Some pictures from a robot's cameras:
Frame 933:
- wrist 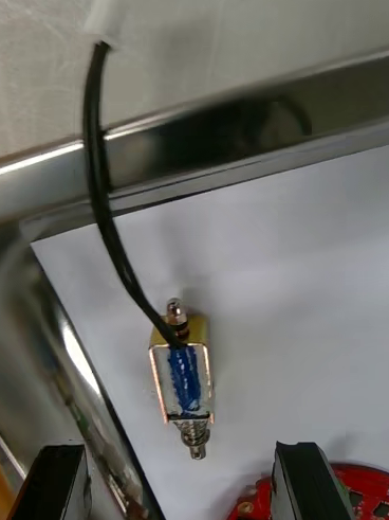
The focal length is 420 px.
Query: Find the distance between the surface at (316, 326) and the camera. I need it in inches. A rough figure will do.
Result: 5
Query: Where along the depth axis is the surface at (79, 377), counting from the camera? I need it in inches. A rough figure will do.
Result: 5
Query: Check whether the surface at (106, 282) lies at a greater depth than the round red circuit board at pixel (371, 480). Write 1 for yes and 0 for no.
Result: 0
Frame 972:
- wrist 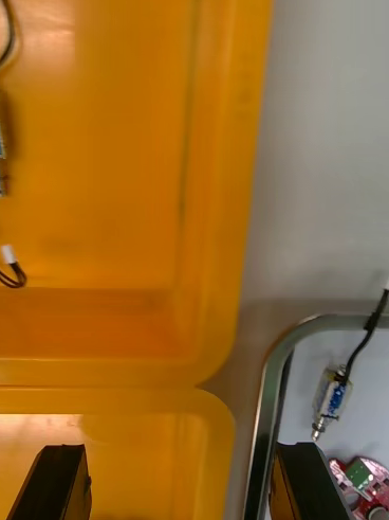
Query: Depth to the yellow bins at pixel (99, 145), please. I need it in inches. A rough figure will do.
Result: 8
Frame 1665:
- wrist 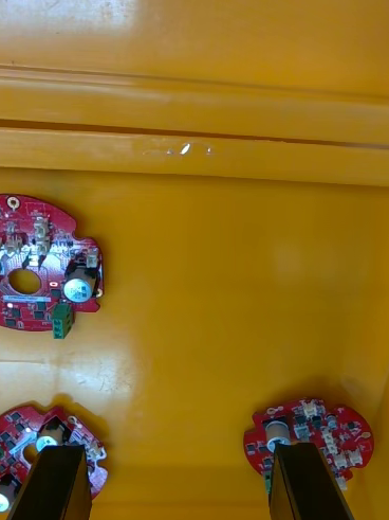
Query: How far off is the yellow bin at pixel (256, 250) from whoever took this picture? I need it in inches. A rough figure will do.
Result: 10
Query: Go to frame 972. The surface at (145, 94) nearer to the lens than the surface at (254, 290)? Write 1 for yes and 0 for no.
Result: 1
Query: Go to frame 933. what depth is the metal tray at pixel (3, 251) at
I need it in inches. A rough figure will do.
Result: 4
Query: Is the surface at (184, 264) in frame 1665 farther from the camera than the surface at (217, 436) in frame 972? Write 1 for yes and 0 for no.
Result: 1
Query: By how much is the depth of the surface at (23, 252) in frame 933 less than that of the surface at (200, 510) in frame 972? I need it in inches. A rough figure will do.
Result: 5
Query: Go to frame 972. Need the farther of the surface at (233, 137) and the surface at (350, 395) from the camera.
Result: surface at (350, 395)
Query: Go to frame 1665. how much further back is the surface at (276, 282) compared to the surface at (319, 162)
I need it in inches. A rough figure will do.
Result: 4
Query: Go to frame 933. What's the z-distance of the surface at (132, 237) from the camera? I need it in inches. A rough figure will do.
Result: 4
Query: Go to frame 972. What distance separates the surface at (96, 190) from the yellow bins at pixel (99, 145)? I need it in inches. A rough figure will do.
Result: 1
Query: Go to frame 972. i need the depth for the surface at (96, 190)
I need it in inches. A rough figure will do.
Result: 9
